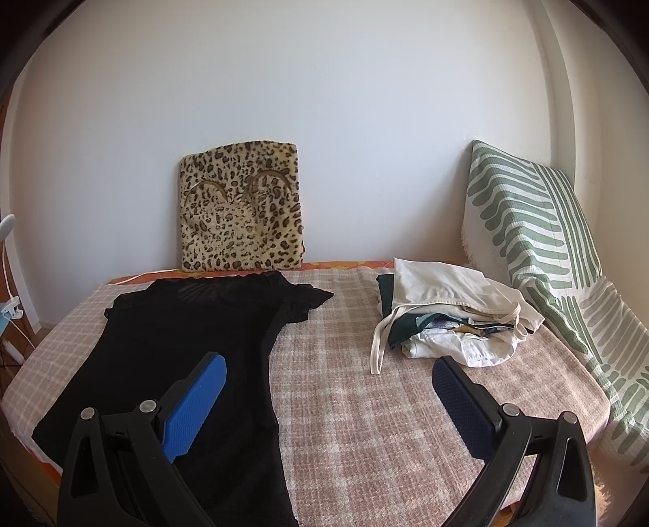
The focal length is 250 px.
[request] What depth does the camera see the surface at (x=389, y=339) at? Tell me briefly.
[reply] Depth: 35.5cm.
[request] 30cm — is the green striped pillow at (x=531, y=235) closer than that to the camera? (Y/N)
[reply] N
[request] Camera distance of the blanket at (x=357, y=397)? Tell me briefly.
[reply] Around 27.8cm.
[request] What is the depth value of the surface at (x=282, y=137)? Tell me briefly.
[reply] Depth: 61.4cm.
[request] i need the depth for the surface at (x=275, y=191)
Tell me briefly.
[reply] 61.1cm.
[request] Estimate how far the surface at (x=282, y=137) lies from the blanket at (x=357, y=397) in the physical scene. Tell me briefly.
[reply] It's about 66.7cm.
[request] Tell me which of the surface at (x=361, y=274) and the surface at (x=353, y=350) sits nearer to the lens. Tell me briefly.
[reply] The nearer one is the surface at (x=353, y=350).
